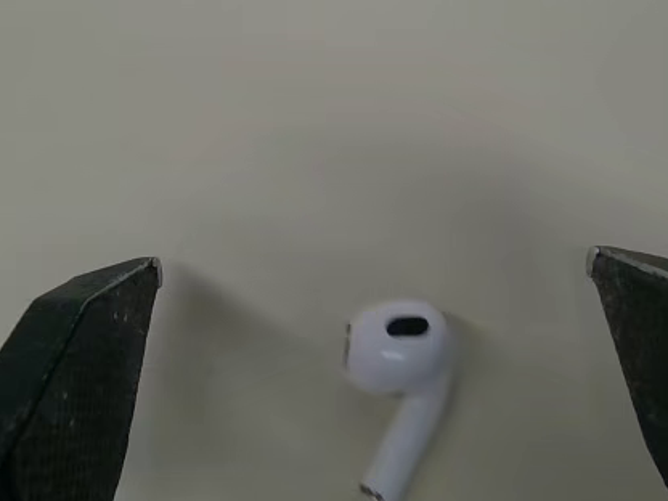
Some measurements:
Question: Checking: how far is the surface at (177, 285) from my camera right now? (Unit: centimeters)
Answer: about 10.9 centimeters

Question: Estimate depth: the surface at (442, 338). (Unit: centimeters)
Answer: about 10.0 centimeters

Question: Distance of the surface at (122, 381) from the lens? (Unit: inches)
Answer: about 3.3 inches

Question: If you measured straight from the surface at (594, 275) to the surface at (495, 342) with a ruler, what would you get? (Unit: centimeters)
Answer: about 2.0 centimeters

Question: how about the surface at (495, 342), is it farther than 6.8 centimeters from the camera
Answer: yes

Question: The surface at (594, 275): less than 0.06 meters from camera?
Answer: no

